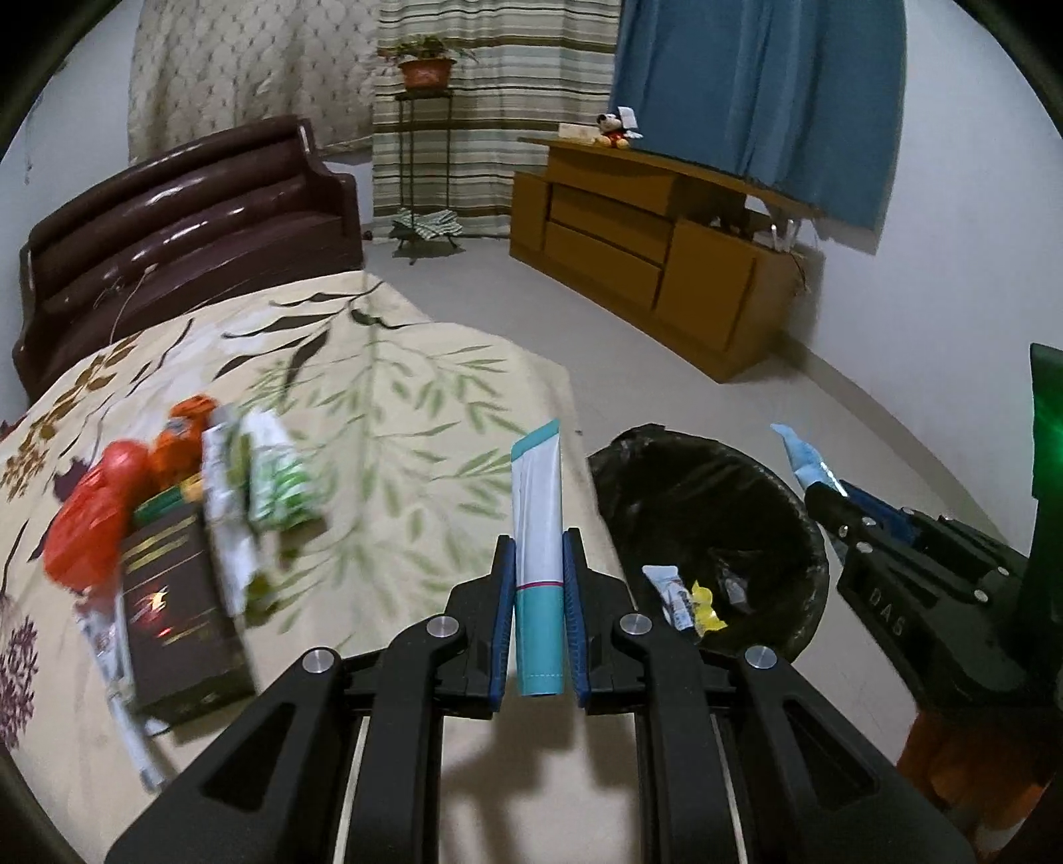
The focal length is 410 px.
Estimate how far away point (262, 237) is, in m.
1.391
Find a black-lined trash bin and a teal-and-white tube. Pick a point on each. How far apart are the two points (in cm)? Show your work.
Black-lined trash bin: pixel (688, 502), depth ≈ 39.0 cm
Teal-and-white tube: pixel (537, 454), depth ≈ 13.7 cm
Gap in the image plane ≈ 16.1 cm
Depth gap = 39.0 − 13.7 = 25.3 cm
Total distance = √(gap in the image plane² + depth gap²) = √(16.1² + 25.3²) = 30.0 cm
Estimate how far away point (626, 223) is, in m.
1.344
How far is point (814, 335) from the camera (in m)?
1.394
